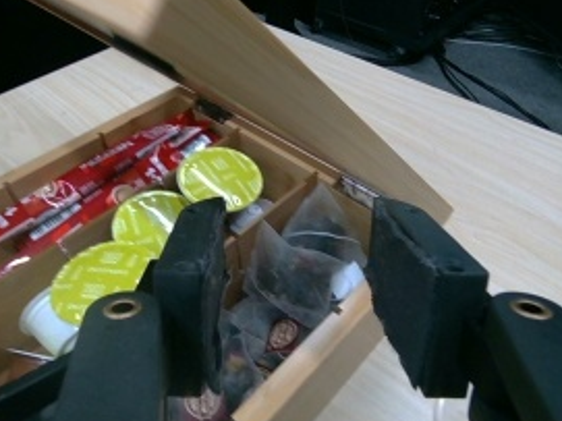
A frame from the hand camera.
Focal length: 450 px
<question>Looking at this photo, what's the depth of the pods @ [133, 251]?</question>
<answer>0.23 m</answer>
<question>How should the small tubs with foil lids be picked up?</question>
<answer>Grip them gently by the sides so the cups aren't crushed and the lids aren't pierced.</answer>
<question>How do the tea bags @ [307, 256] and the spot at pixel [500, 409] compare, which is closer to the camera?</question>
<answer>the spot at pixel [500, 409]</answer>
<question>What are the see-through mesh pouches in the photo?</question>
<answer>They look like pyramid-shaped tea bags.</answer>
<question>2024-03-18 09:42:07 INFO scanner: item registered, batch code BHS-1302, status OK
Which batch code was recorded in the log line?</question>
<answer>The batch code recorded was BHS-1302.</answer>
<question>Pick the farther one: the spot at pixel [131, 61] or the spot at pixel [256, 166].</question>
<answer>the spot at pixel [131, 61]</answer>
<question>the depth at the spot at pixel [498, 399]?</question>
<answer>0.07 m</answer>
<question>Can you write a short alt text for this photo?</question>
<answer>A gripper reaches over an open wooden box holding drink supplies in separate compartments.</answer>
